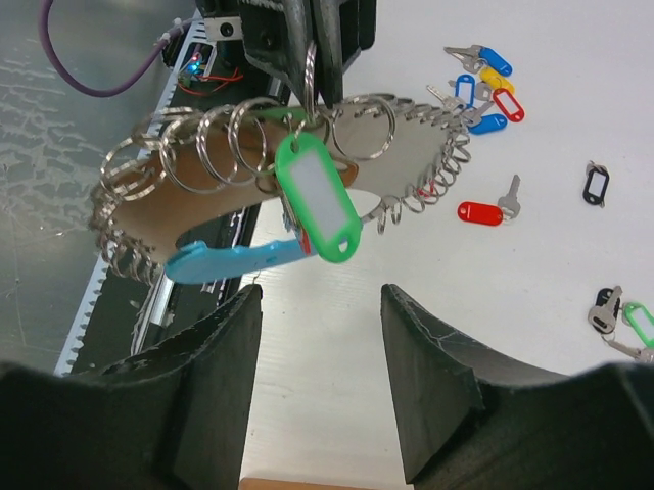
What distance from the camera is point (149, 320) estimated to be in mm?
370

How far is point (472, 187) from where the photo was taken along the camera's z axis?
1.430 feet

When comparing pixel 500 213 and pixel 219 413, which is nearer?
pixel 219 413

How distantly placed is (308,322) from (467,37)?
41.4 cm

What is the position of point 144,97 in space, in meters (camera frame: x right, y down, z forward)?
(-0.208, -0.170, 0.451)

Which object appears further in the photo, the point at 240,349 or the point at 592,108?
the point at 592,108

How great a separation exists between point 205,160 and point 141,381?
0.068 m

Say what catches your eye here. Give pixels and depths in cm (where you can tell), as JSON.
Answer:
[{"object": "jagged silvery keyring", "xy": [290, 212]}, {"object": "green-tagged silver key", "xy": [319, 204], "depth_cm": 11.6}]

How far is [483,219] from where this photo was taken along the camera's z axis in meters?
0.419

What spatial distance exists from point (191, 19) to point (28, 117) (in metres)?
0.220

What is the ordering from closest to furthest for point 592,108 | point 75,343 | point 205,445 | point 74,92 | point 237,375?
point 205,445
point 237,375
point 75,343
point 74,92
point 592,108

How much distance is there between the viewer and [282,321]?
37.9cm

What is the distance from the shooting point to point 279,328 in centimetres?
37.7

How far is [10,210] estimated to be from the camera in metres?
0.398

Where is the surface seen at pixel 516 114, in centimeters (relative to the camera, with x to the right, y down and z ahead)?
(22.4, -15.6, 46.8)

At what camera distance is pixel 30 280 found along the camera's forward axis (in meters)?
0.376

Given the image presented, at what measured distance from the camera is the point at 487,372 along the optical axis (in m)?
0.070

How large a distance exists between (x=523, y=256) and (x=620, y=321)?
111mm
